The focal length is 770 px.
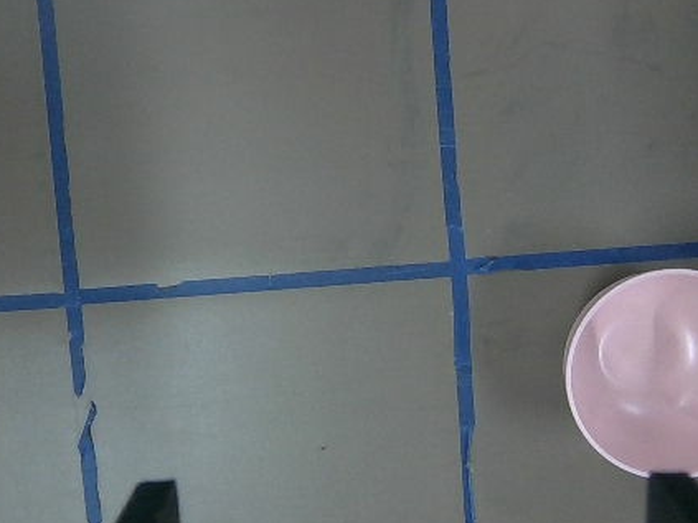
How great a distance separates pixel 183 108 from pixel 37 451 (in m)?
0.238

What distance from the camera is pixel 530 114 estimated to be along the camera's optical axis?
18.38 inches

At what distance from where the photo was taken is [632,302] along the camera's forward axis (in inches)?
18.78

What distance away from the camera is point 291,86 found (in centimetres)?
46.7

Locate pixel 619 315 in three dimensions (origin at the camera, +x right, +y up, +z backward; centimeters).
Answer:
(16.9, -3.4, -48.0)

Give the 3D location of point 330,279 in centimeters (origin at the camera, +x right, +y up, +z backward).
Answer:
(-1.1, -1.1, -48.1)

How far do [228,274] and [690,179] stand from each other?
0.960 ft

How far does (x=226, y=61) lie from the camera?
46.6 centimetres

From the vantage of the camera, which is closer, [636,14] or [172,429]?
[636,14]

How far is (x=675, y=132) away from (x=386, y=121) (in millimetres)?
178

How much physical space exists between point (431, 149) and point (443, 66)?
51 millimetres

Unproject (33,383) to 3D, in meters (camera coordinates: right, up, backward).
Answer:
(-0.200, -0.077, -0.492)

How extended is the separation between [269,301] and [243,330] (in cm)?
2.5

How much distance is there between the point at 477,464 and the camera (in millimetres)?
494

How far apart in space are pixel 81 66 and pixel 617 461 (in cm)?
39.6

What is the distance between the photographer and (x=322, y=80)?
1.530ft

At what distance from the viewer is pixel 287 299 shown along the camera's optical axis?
19.00 inches

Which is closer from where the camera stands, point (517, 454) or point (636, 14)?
point (636, 14)

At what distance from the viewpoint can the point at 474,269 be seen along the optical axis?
18.87 inches

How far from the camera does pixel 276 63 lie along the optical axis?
1.527ft
